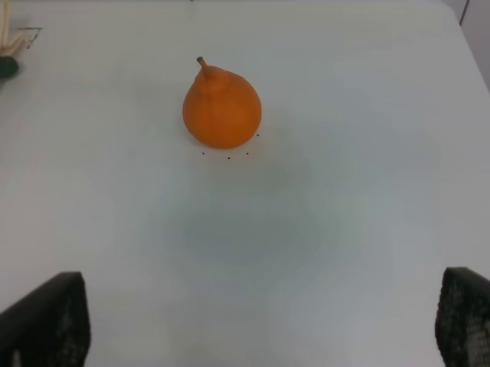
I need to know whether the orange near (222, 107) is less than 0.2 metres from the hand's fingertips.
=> no
